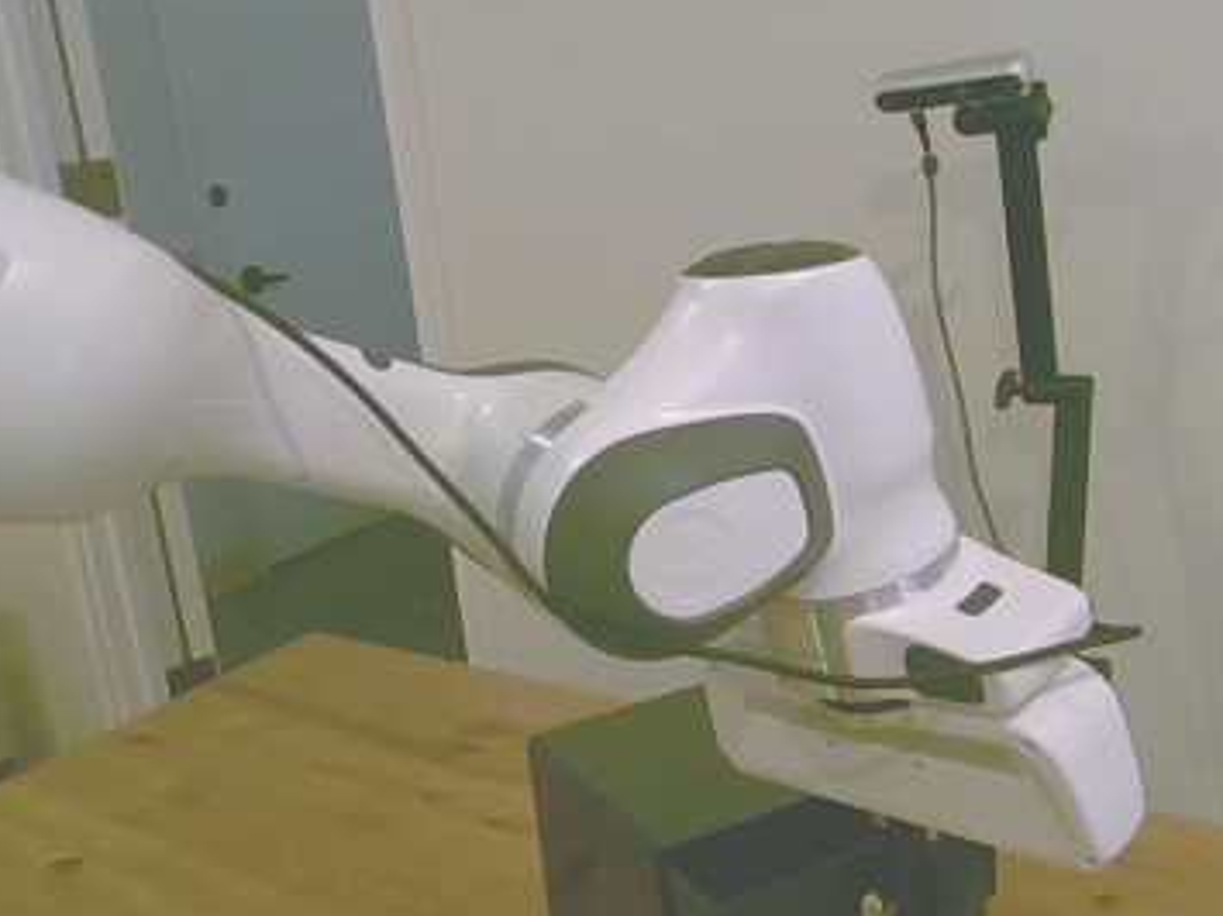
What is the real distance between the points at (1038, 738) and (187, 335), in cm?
33.0
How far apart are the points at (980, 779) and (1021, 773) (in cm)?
2.1
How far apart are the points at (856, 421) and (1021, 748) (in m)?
0.139
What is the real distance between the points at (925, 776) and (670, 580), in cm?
16.7
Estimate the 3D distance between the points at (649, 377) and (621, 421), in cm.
2.2
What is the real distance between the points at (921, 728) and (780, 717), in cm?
7.7
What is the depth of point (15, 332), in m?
0.381
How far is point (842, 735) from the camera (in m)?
0.584
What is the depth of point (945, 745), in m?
0.543
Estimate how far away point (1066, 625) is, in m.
0.501
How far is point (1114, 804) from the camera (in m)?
0.501
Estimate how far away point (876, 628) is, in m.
0.513
